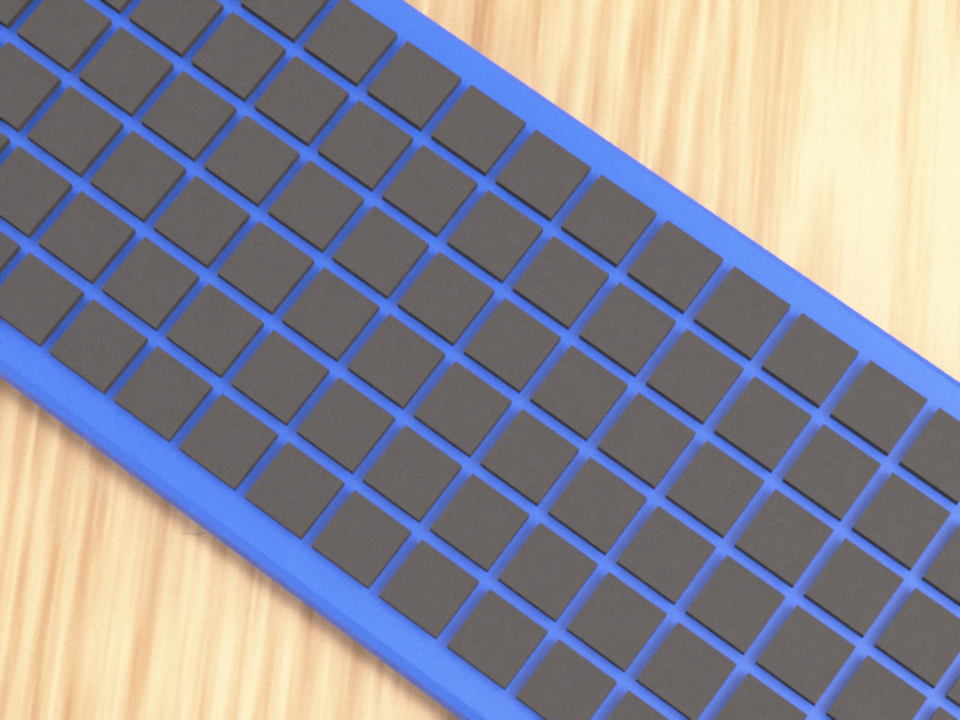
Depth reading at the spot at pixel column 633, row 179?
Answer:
about 0.606 m
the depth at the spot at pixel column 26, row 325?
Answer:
about 0.592 m
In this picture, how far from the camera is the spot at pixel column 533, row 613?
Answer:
about 0.576 m
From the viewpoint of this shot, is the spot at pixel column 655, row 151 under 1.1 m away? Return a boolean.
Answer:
true
